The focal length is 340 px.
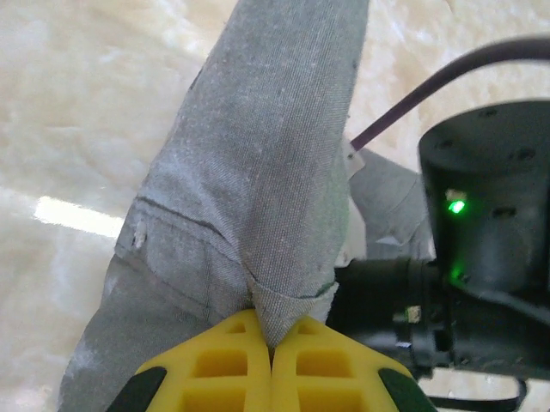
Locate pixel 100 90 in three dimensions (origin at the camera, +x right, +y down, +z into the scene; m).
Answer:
(-0.123, -0.087, 0.245)

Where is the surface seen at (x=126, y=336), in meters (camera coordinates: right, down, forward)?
(-0.052, 0.046, 0.122)

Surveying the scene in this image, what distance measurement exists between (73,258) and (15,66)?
0.14m

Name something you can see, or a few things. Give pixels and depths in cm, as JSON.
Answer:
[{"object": "grey shirt", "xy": [258, 172], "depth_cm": 8.4}]

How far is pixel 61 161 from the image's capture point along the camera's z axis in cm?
23.6

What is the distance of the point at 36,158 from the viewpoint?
23.1 cm

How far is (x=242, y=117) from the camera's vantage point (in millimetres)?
88

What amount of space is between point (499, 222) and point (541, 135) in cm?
3.1

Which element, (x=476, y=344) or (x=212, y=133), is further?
(x=476, y=344)

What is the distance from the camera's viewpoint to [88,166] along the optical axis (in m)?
0.24

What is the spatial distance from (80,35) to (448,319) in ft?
0.97

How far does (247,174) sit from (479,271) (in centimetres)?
10.0

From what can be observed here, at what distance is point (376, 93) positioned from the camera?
31.9 cm

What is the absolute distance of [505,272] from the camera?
122mm

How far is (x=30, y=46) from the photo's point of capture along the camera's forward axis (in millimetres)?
233

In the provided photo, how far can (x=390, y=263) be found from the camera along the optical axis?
0.18 meters

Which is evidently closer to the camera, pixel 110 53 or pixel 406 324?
pixel 406 324

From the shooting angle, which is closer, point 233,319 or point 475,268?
point 233,319
